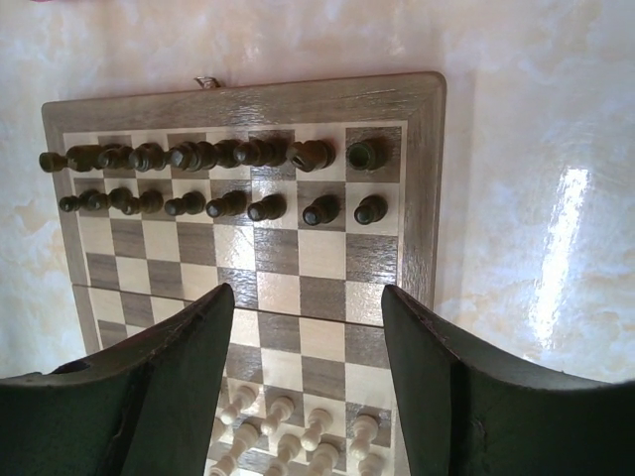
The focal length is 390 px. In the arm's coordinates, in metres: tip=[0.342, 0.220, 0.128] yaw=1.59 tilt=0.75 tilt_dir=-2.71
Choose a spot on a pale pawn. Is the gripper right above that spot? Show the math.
Pale pawn: at (320, 420)
Where the gripper would land: (361, 248)
Gap right in the image ≈ -0.025 m
Gap up in the image ≈ -0.125 m
Image right, in the arm's axes = (cos(yaw), sin(yaw)) = (cos(1.59), sin(1.59)) = (-0.019, 1.000)
Image up, in the arm's axes = (-sin(yaw), cos(yaw)) = (-1.000, -0.019)
Move = gap right × image right + gap up × image up = -0.025 × (-0.019, 1.000) + (-0.125) × (-1.000, -0.019) = (0.125, -0.023) m
Goal = tip + move = (0.342, 0.220) + (0.125, -0.023) = (0.467, 0.197) m
Distance to move = √(0.125² + (-0.023)²) = 0.127 m
Lined up (within 0.02 m)? 0.127 ≥ 0.02, so no
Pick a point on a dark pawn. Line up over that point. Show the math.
Dark pawn: at (371, 210)
Where the gripper would land: (361, 248)
Gap right in the image ≈ 0.010 m
Gap up in the image ≈ 0.025 m
Image right, in the arm's axes = (cos(yaw), sin(yaw)) = (cos(1.59), sin(1.59)) = (-0.019, 1.000)
Image up, in the arm's axes = (-sin(yaw), cos(yaw)) = (-1.000, -0.019)
Move = gap right × image right + gap up × image up = 0.010 × (-0.019, 1.000) + 0.025 × (-1.000, -0.019) = (-0.025, 0.010) m
Goal = tip + move = (0.342, 0.220) + (-0.025, 0.010) = (0.317, 0.230) m
Distance to move = √((-0.025)² + 0.010²) = 0.027 m
Already lined up (within 0.02 m)? 0.027 ≥ 0.02, so no
